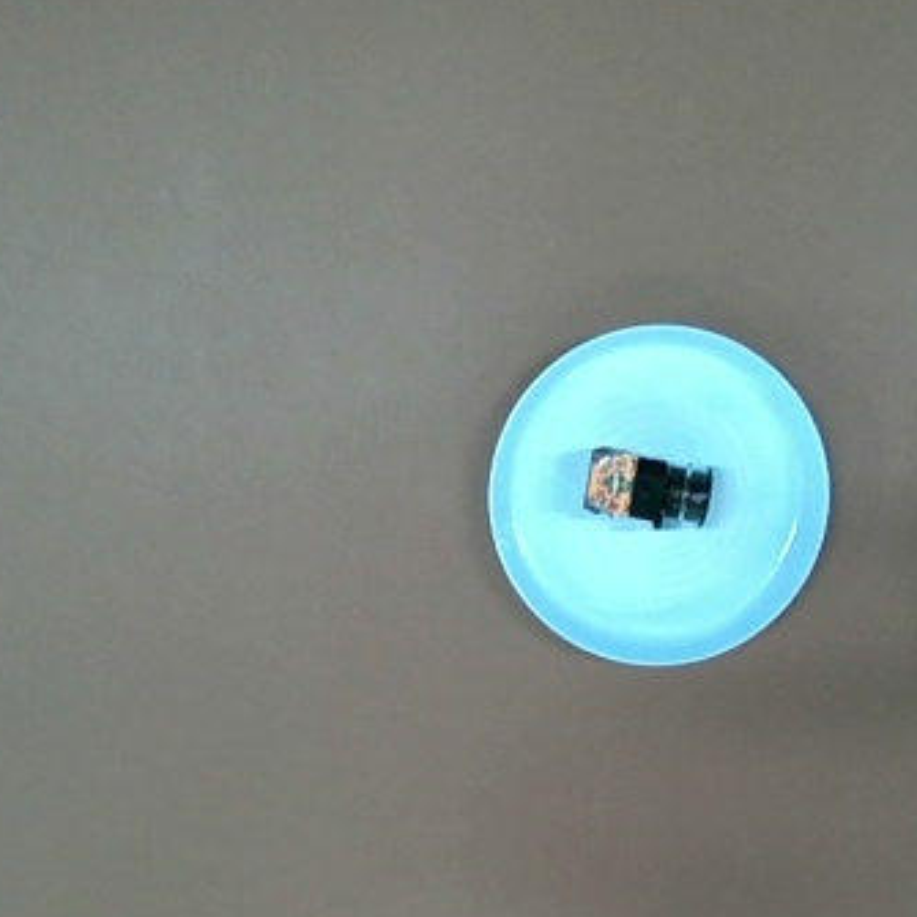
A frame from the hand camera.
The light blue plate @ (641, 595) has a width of 185 millimeters.
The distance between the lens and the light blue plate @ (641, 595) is 603 millimeters.
